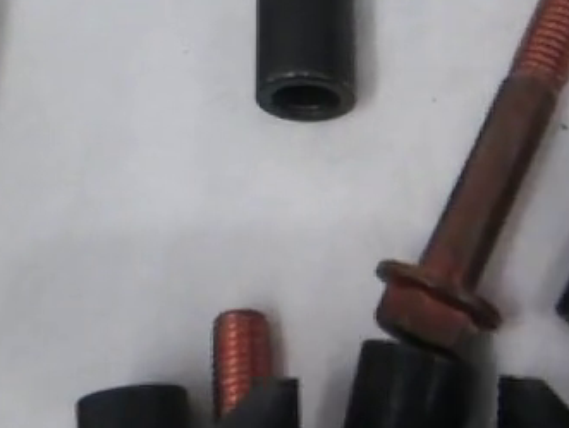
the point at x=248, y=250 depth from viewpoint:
154 mm
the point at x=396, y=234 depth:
143 mm
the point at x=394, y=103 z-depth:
150 mm
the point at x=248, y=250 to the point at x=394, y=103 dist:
37 mm
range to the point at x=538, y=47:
133 mm
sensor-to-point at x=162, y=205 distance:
165 mm
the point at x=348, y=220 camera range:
148 mm
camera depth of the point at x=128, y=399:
139 mm
